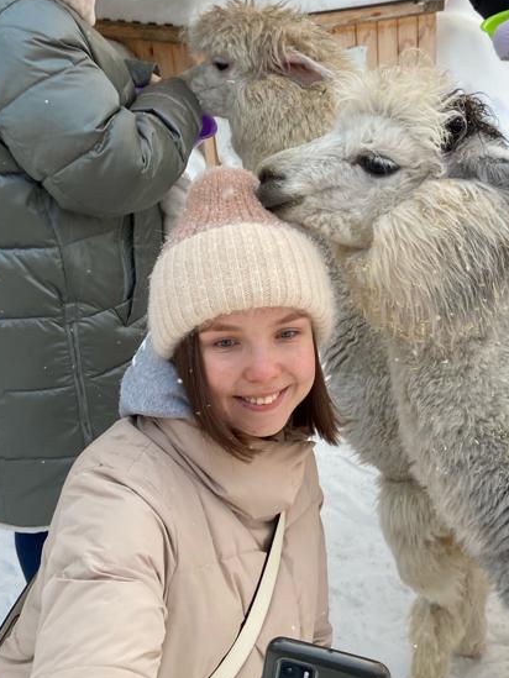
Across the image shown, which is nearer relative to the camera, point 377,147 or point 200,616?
point 200,616

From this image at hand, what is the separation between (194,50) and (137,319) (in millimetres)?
830

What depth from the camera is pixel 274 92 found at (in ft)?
7.22

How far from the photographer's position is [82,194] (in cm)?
182

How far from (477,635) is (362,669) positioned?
1813mm

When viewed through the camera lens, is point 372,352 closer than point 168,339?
No

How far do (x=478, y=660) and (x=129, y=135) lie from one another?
1.85m

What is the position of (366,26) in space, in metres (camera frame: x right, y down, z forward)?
(0.74, -2.09, 5.39)

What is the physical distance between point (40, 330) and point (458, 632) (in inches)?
54.9

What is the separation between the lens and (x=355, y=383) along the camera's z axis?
206 cm

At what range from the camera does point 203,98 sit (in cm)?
227

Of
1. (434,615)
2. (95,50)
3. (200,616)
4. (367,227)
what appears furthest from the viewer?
(434,615)

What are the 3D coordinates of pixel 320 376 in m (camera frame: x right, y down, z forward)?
(0.12, 0.07, 1.48)

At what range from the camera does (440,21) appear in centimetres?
661

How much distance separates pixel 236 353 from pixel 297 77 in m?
1.16

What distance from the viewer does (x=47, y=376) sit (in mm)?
2044

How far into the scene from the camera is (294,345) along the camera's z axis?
4.44 ft

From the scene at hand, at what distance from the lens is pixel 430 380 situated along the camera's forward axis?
1620mm

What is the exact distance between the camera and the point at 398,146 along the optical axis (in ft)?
5.08

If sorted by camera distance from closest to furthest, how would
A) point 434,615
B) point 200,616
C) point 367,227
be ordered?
point 200,616, point 367,227, point 434,615

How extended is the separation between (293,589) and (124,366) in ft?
2.81

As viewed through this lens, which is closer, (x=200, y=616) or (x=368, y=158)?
(x=200, y=616)

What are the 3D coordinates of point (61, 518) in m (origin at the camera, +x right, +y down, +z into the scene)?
(-0.27, 0.25, 1.21)
